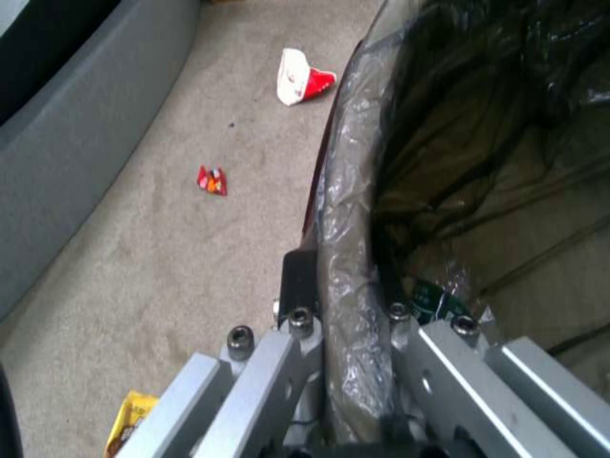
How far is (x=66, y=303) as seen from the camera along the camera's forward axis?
0.60 metres

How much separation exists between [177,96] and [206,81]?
0.09 m

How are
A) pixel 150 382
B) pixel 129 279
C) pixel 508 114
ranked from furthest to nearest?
pixel 129 279 → pixel 150 382 → pixel 508 114

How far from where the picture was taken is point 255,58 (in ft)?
3.04

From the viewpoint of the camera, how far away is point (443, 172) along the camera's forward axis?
0.22 metres

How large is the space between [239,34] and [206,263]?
0.65m

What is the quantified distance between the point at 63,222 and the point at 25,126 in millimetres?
155

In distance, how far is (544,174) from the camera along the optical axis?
0.734ft

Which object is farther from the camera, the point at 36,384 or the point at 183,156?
the point at 183,156

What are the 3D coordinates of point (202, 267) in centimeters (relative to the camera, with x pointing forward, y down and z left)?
(62.1, 5.2, 20.5)

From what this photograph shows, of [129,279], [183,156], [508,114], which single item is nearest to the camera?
[508,114]

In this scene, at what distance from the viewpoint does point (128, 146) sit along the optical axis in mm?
748

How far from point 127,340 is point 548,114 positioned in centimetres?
62.5

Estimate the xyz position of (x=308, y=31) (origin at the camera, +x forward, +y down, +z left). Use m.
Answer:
(0.960, -0.469, -0.010)

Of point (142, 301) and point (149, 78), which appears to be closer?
point (142, 301)

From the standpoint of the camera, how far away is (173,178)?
0.73 m

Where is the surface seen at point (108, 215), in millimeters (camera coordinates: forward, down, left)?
(693, -29, 442)

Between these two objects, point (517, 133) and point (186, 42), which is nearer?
point (517, 133)

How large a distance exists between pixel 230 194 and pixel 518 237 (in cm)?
57.4

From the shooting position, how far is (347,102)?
121mm

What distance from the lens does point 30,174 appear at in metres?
0.57

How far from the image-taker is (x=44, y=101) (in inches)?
22.61

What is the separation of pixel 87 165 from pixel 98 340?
0.966 feet
